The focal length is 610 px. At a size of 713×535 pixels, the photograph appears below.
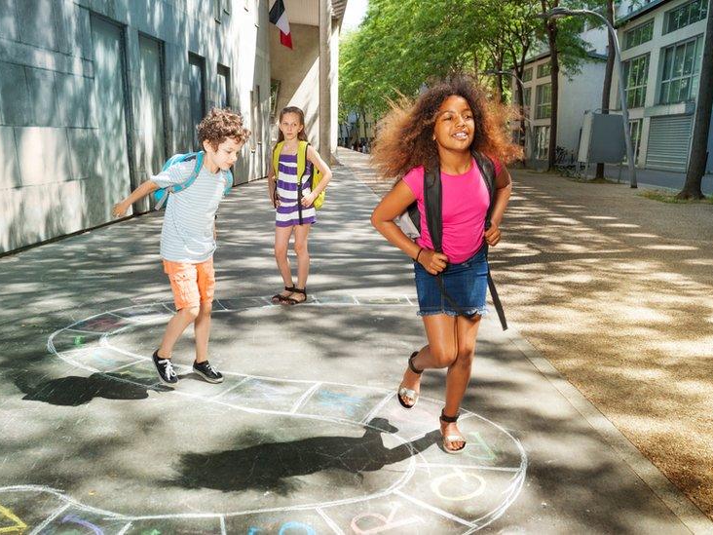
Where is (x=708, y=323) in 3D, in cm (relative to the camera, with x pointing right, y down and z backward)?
(309, 49, -553)

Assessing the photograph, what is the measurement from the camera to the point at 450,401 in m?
3.18

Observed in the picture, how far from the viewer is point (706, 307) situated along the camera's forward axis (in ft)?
19.8

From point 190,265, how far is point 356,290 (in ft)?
9.58

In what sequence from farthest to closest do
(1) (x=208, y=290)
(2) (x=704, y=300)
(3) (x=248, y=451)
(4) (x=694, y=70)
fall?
(4) (x=694, y=70), (2) (x=704, y=300), (1) (x=208, y=290), (3) (x=248, y=451)

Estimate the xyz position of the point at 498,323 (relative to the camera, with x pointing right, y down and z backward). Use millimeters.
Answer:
(1246, 490, -5470)

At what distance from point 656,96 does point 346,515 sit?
36.4m

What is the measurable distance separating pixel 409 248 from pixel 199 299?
152cm

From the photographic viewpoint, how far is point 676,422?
3.58m

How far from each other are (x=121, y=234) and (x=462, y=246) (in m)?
8.09

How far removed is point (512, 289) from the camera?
671 cm

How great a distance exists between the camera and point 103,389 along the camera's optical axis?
12.4 feet

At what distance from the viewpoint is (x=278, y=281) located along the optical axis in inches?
269

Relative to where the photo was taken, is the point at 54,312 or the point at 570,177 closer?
the point at 54,312

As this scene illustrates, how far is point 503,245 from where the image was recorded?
30.8ft

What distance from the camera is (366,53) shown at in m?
50.0

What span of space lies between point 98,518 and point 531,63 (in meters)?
54.7

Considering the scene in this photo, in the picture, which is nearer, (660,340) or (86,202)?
(660,340)

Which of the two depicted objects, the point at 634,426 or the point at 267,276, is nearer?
the point at 634,426

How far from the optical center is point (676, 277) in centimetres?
732

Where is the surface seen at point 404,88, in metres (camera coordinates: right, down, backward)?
(3.14, -11.79, -40.52)

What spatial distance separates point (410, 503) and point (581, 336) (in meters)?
2.95

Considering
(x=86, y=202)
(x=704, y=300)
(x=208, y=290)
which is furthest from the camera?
(x=86, y=202)
